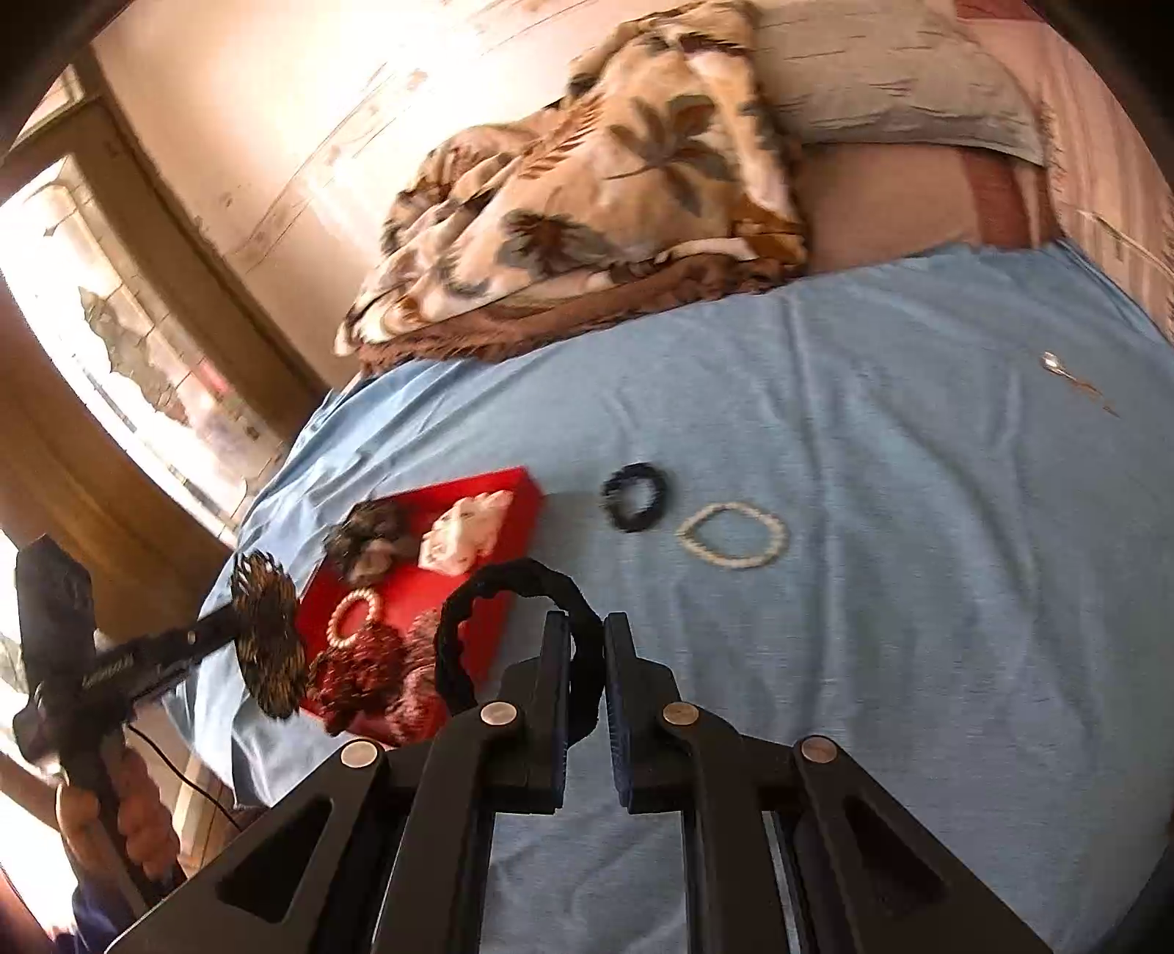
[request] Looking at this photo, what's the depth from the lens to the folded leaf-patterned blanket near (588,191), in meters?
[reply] About 0.412 m.
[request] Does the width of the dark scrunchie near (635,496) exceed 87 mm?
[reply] No
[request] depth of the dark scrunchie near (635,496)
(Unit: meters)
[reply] It's roughly 0.332 m from the lens.
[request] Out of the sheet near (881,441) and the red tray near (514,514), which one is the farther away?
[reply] I think the red tray.
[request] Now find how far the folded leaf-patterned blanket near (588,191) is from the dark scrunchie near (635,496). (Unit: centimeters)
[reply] Roughly 35.3 cm in a straight line.
